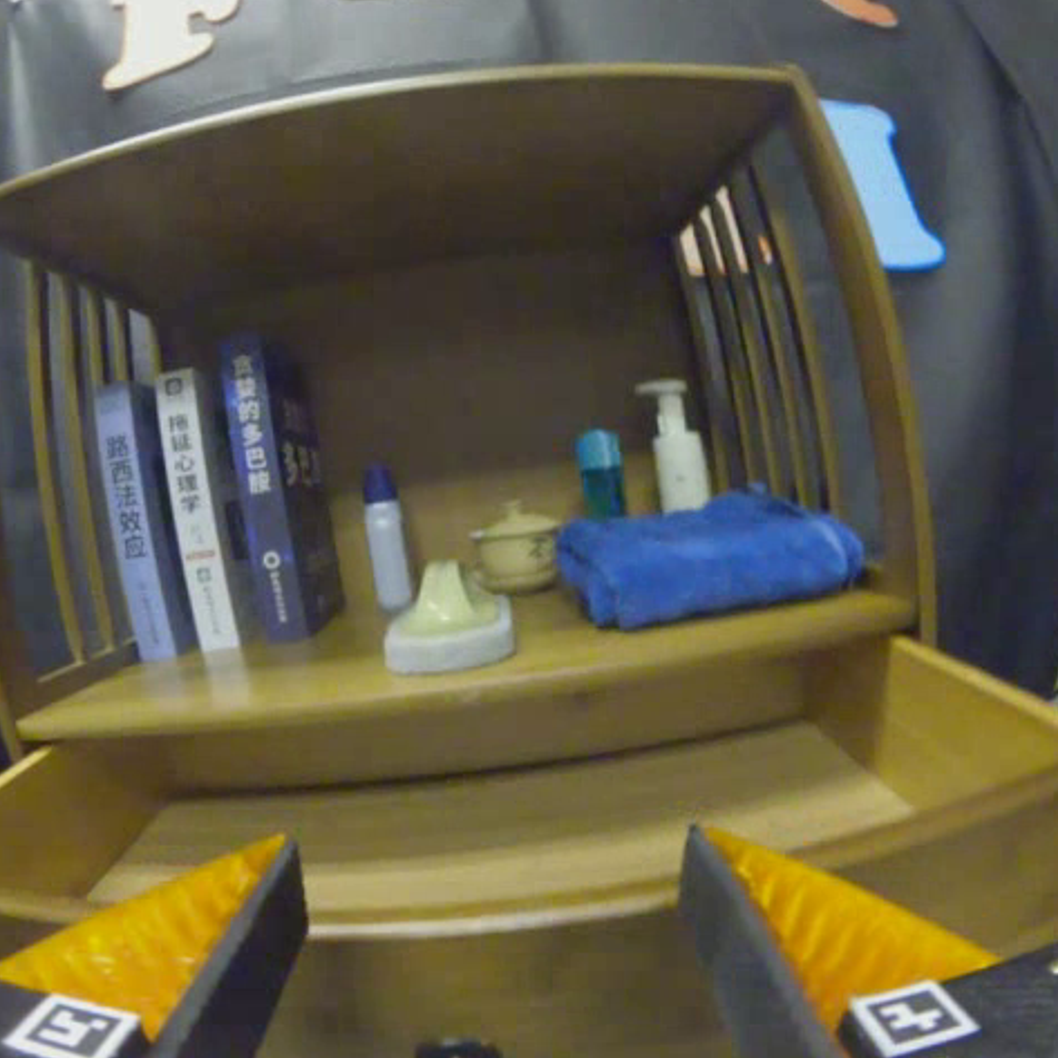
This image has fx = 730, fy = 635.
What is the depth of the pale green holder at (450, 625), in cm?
41.0
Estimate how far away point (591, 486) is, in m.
0.62
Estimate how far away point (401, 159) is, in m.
0.42
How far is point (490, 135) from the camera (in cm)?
39.4
